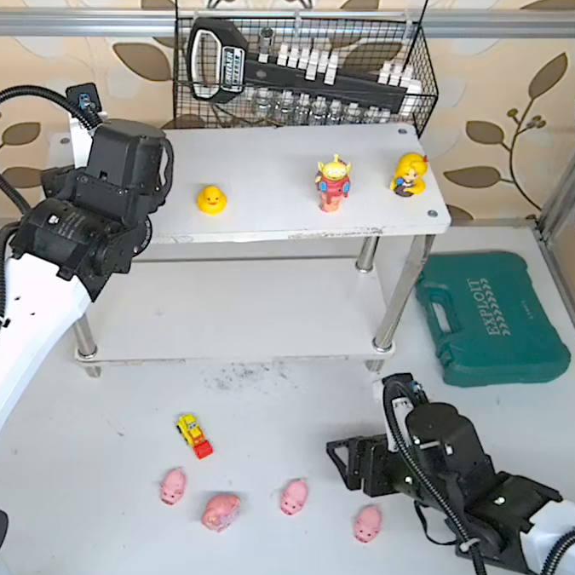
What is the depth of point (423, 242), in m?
0.783
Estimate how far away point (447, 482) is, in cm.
64.2
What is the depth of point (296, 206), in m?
0.765
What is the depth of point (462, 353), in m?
0.977
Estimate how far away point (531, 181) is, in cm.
117.6
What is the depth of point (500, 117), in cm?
107.8
